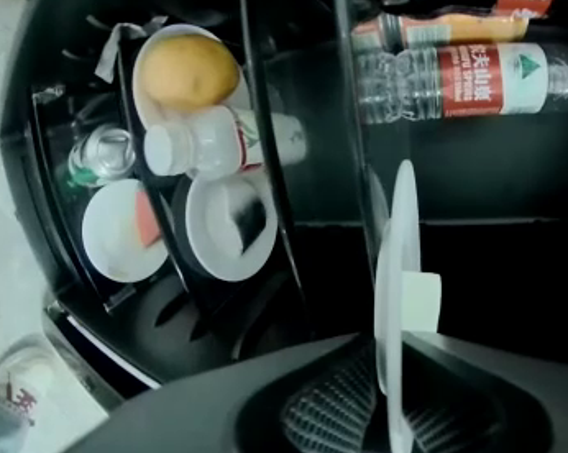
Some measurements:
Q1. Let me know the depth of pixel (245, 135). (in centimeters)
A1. 22.2 cm

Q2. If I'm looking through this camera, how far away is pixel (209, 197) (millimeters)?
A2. 277 mm

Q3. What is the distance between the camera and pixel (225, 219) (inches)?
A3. 11.6 in

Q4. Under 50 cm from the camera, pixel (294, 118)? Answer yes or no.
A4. yes

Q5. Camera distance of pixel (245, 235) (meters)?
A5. 0.317 m

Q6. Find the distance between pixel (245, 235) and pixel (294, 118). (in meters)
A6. 0.152 m

